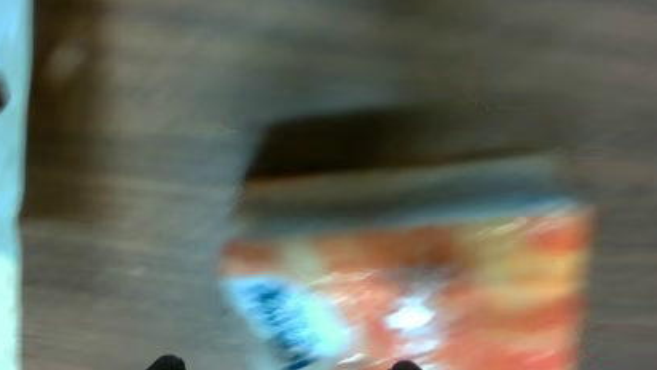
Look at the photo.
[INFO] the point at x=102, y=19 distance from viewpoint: 11.4 cm
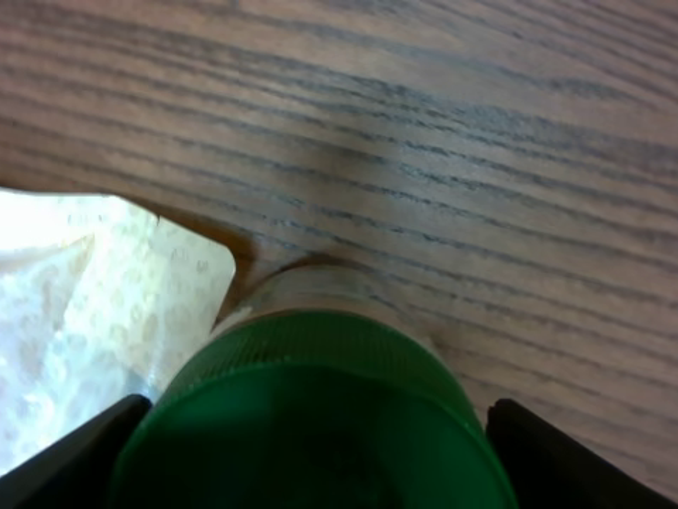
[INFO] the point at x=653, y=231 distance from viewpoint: 14.5 cm
